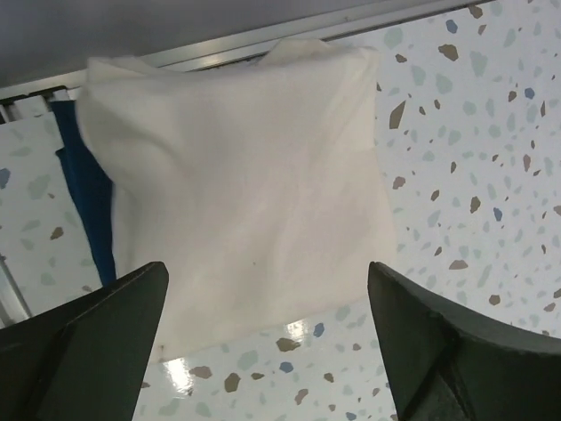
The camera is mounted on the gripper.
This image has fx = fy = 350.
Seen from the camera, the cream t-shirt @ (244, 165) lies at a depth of 28 cm.
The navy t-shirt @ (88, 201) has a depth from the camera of 26 cm.
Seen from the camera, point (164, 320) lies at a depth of 28 cm.
